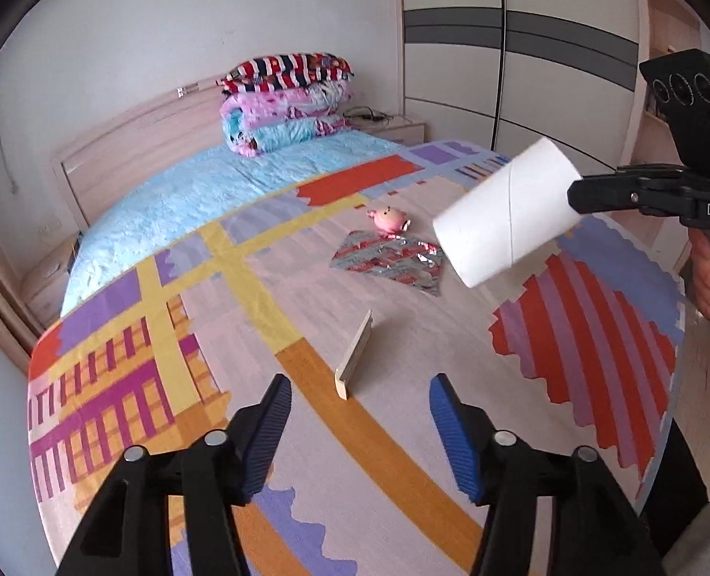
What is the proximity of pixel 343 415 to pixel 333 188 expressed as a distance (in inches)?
11.02

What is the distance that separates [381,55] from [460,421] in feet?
7.86

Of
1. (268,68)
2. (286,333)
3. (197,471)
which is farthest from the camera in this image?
(268,68)

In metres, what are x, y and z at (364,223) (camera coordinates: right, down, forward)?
(0.010, -0.067, 0.303)

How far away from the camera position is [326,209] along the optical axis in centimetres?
32.5

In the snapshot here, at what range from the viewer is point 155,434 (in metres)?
0.15

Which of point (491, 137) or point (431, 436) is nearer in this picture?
point (431, 436)

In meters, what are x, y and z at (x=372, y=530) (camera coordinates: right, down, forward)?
(0.009, 0.129, 0.118)

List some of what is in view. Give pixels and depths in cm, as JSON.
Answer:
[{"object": "patterned blanket", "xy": [402, 460], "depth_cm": 14.7}, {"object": "small pink toy", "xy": [390, 219], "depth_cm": 27.4}, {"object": "small wooden block", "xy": [355, 359], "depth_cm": 18.4}, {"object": "white cardboard tube", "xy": [505, 212], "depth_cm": 14.7}]

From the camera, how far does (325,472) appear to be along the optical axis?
5.64 inches

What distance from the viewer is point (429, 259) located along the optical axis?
257 mm

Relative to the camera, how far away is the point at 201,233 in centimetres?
30.8

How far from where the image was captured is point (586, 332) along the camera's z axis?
0.648ft

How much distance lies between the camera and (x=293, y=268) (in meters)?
0.26

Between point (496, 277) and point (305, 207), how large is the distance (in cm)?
21.8

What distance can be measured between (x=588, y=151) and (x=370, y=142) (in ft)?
4.05

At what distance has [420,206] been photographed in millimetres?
325

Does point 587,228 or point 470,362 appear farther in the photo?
point 587,228
